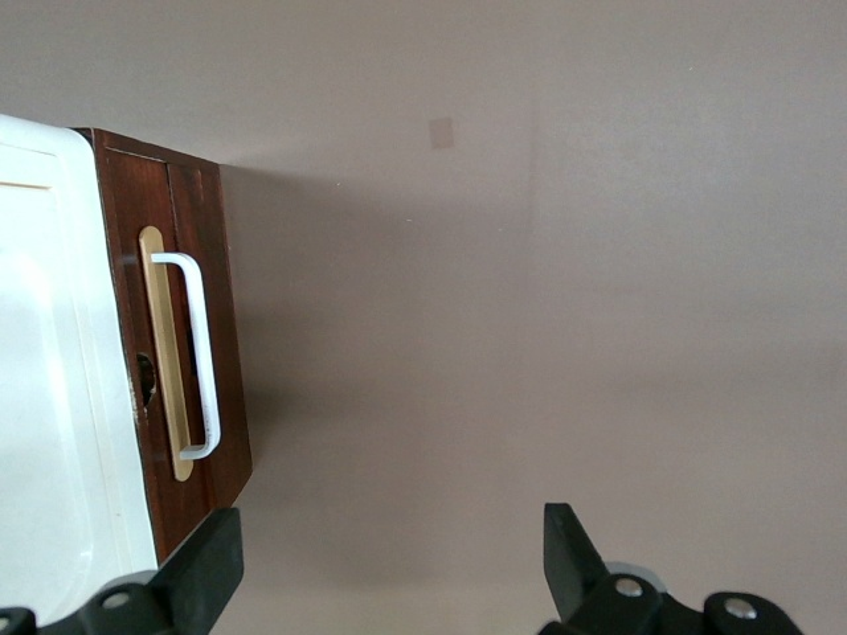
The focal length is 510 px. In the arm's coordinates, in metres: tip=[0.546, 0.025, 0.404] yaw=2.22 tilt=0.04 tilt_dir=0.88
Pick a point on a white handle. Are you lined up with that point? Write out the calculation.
White handle: pixel (183, 261)
Going straight down, the gripper lands at: (410, 299)
Error right in the picture: about -0.169 m
Error up in the picture: about 0.055 m
Picture right, in the arm's axes = (cos(yaw), sin(yaw)) = (cos(2.22), sin(2.22)) = (-0.605, 0.797)
Picture up, in the arm's axes = (-sin(yaw), cos(yaw)) = (-0.797, -0.605)
Move = error right * picture right + error up * picture up = -0.169 * (-0.605, 0.797) + 0.055 * (-0.797, -0.605) = (0.058, -0.168) m
Target = tip + move = (0.546, 0.025) + (0.058, -0.168) = (0.604, -0.143) m
Distance to move = sqrt(0.058^2 + (-0.168)^2) = 0.178 m
Lined up (within 0.02 m)? 0.178 >= 0.02, so no
